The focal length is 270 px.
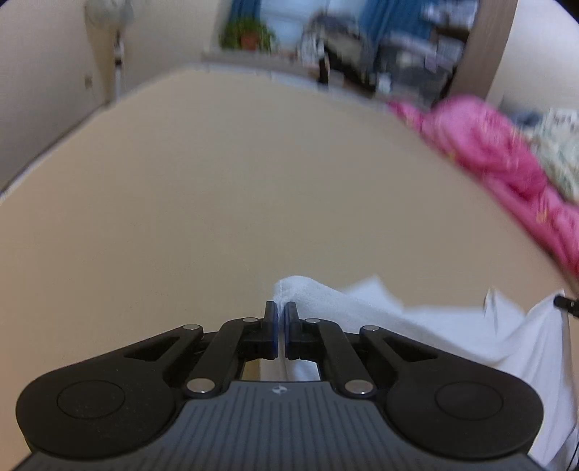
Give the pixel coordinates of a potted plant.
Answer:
(249,32)

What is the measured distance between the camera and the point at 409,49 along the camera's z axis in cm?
149.9

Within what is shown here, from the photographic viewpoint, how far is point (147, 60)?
1.38m

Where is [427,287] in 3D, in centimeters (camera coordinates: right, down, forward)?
(19.6, 6.3, 33.2)

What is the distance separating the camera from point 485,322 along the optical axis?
0.917ft

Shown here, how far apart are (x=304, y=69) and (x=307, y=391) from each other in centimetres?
200.7

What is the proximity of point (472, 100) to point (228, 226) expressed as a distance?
1.56 m

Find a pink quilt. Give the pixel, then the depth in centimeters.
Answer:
(506,155), 80.3 centimeters

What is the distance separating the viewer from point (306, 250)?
1.075 ft

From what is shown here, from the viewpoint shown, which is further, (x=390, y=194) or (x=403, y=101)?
(x=403, y=101)

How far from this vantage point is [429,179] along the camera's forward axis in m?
0.68

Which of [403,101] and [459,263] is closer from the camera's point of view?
[459,263]

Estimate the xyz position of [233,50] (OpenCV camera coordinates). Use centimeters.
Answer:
(-38.9, -144.0, 164.8)

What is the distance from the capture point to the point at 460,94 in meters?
1.62

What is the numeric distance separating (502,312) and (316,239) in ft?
1.03

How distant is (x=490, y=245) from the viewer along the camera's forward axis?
50.0 centimetres

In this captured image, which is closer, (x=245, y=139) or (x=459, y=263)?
(x=459, y=263)

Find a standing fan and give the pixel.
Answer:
(109, 15)

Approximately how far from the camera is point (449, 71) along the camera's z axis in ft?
5.10

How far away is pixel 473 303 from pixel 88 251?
1.693ft

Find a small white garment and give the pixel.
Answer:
[452, 326]
